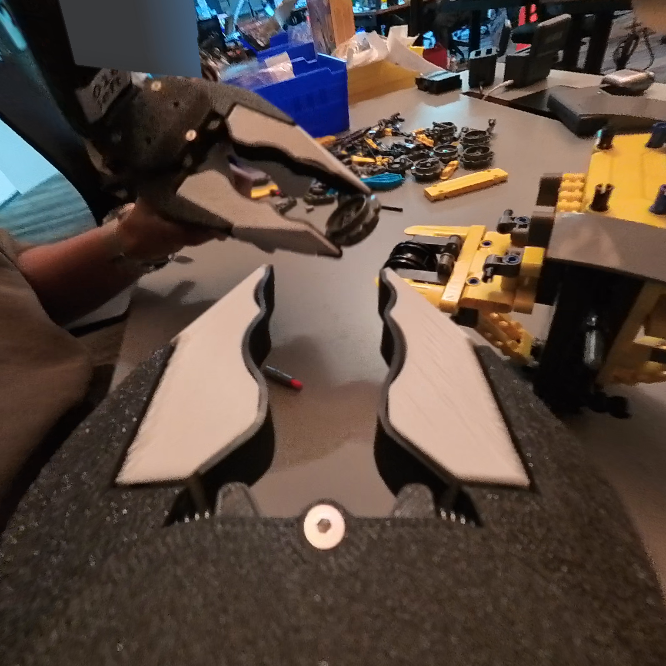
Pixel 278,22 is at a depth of 201.5 cm.
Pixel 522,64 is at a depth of 55.9 cm.
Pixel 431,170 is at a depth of 40.7 cm.
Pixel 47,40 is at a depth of 13.8 cm.
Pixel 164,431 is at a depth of 7.2 cm.
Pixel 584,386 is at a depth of 17.0 cm.
